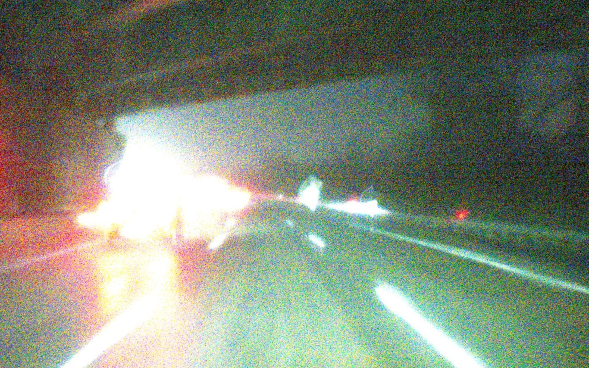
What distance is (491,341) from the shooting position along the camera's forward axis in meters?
7.44

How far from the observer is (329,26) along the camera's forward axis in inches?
600

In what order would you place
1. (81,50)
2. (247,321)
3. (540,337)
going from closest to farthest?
(540,337)
(247,321)
(81,50)

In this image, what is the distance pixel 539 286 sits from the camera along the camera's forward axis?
40.8 feet

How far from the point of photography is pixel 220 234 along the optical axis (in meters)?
27.1

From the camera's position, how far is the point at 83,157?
1093 inches

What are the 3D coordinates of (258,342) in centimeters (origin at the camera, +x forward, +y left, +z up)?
(729, 37, -159)

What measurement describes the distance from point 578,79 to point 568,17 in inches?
1580

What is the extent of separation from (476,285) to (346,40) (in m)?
9.69

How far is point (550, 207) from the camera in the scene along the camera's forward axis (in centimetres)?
3750

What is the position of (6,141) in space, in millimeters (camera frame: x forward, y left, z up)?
(19175, 7853, 1109)

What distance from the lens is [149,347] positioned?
22.7 ft

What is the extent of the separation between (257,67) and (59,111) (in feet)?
23.5

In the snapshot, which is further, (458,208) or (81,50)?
(458,208)

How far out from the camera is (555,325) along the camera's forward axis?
8342 mm

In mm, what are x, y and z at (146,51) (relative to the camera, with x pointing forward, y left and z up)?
(23231, 4882, 4192)

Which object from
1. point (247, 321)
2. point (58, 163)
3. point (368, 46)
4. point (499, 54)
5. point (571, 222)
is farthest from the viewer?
point (571, 222)

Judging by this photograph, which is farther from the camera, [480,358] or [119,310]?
[119,310]

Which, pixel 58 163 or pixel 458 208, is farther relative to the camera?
pixel 458 208

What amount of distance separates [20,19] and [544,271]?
1744 cm

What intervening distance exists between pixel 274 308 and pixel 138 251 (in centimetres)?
981

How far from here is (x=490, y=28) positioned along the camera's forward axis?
1524 centimetres

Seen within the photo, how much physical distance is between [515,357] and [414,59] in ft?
38.7
